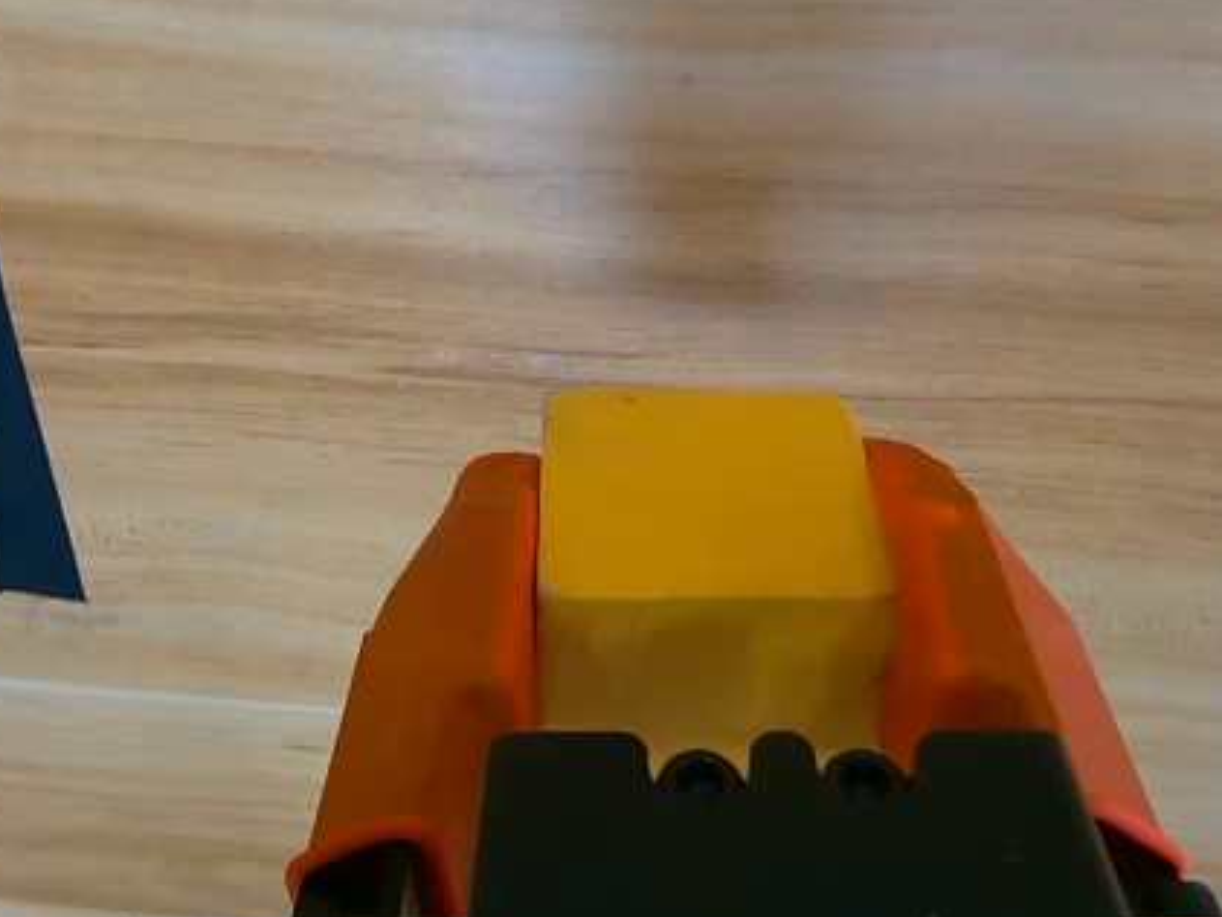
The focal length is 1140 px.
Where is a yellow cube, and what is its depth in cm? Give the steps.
Position in the image: (715, 573)
Edges: (538, 577), (889, 577)
Size in pixels = 889 - 538 = 351 px
Physical size ≈ 3.8 cm
Depth = focal length · physical size / size in pixels = 1140 · 3.8 / 351 = 12.3 cm
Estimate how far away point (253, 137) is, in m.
0.198
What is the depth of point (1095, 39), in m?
0.181
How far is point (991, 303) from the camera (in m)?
0.206
